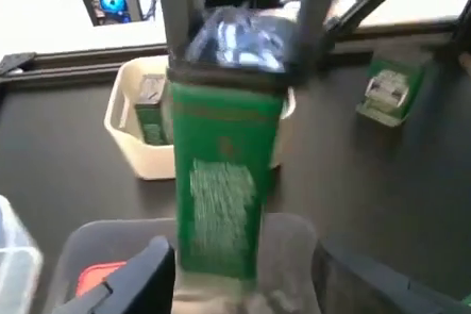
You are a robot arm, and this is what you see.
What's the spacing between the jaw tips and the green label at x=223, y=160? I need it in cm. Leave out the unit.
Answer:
3.2
